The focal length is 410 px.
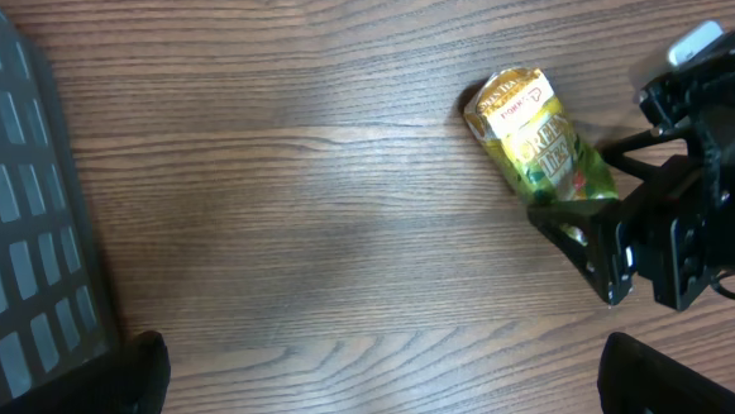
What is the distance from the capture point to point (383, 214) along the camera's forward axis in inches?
12.00

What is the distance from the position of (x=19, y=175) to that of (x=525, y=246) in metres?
0.322

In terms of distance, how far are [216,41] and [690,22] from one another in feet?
1.169

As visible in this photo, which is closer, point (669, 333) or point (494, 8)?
point (494, 8)

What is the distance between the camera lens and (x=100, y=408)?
0.246ft

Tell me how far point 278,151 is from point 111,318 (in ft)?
0.531

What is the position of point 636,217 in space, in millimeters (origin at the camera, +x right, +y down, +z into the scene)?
(139, 5, 207)

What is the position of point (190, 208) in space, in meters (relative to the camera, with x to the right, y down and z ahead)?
(-0.124, 0.001, 0.290)

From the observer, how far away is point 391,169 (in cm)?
30.1

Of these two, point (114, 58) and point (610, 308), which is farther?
point (610, 308)

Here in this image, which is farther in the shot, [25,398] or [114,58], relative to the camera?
[114,58]

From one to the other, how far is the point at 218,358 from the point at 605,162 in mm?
329

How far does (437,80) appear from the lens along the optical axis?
0.974ft

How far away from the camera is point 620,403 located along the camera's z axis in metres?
0.078

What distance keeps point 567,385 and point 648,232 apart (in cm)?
19.4

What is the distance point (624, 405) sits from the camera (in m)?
0.077

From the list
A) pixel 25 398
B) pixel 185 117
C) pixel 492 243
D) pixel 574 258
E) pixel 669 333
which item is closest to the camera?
pixel 25 398

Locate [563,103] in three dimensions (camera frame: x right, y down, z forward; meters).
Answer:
(0.150, -0.079, 0.309)

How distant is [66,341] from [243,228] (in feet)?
0.389

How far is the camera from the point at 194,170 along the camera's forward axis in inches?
11.30

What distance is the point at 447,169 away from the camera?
30.6 centimetres

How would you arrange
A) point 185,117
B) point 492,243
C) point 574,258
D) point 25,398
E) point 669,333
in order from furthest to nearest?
point 669,333 > point 492,243 > point 185,117 > point 574,258 > point 25,398

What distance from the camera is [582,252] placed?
0.251 metres
